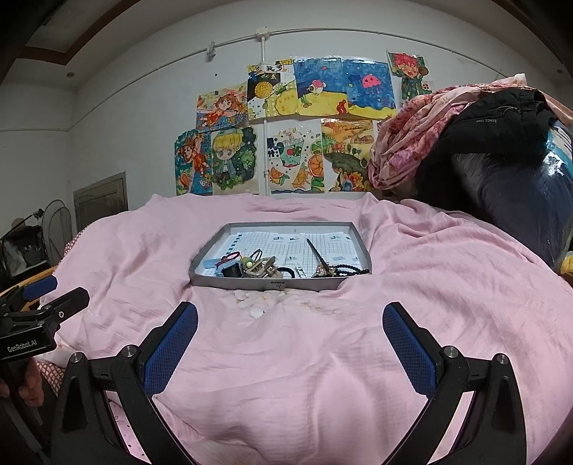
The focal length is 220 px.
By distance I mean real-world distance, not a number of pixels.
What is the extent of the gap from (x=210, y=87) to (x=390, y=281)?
4.212 ft

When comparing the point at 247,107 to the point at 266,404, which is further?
the point at 247,107

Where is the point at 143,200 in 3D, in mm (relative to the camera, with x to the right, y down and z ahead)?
(-938, -267, 1193)

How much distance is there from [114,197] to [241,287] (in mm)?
1523

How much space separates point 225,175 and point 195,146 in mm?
262

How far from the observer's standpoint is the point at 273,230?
608 mm

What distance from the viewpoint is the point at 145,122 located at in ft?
3.48

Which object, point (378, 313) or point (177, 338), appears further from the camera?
point (378, 313)

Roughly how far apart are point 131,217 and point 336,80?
1.07 m

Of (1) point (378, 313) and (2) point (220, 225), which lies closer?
(1) point (378, 313)

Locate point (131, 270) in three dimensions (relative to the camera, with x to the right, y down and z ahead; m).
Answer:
(-0.306, 0.056, 0.348)

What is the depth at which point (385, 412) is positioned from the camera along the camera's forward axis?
135mm

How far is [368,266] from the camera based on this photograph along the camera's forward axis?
1.314 ft

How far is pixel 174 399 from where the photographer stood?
0.16 meters

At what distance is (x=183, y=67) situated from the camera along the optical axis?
0.94m

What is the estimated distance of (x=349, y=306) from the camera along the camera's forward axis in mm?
279

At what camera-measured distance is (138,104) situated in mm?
1036

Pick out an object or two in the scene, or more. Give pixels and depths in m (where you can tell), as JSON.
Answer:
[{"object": "pink bedcover", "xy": [287, 358], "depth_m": 0.208}, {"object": "black jacket", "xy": [494, 118]}, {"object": "jewelry", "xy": [272, 267], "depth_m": 0.404}, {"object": "shallow grey tray", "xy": [353, 234], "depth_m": 0.544}, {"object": "dark hair stick", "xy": [315, 250], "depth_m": 0.482}]
